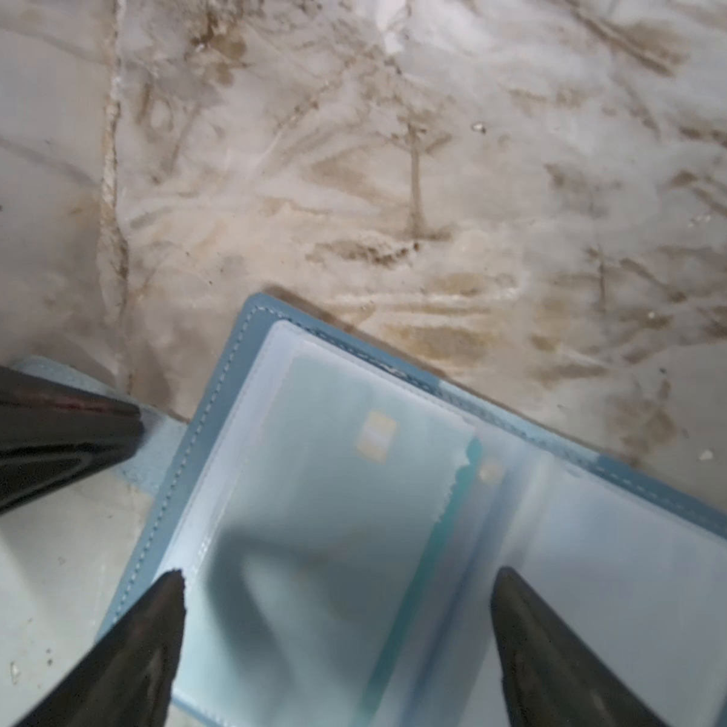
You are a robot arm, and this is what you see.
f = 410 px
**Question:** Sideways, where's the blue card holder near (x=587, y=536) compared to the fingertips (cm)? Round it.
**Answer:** Right by 6 cm

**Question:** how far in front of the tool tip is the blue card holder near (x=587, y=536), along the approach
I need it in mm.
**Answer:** 9 mm

